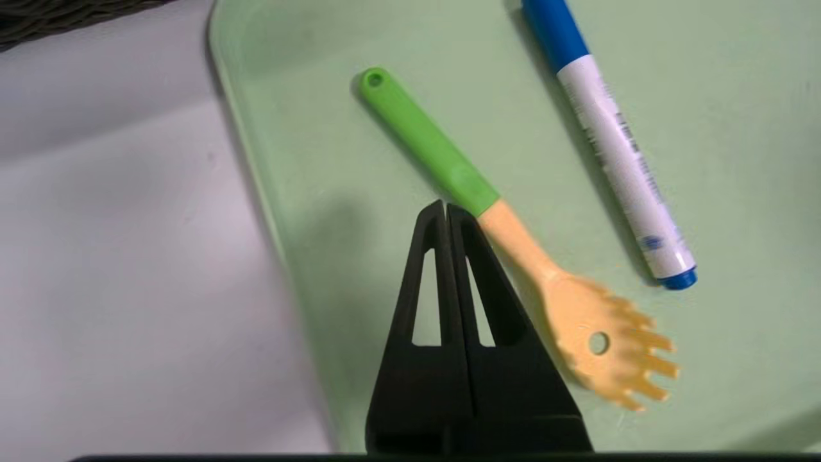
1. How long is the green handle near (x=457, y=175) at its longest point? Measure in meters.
around 0.079 metres
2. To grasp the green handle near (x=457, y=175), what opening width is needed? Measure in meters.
around 0.015 metres
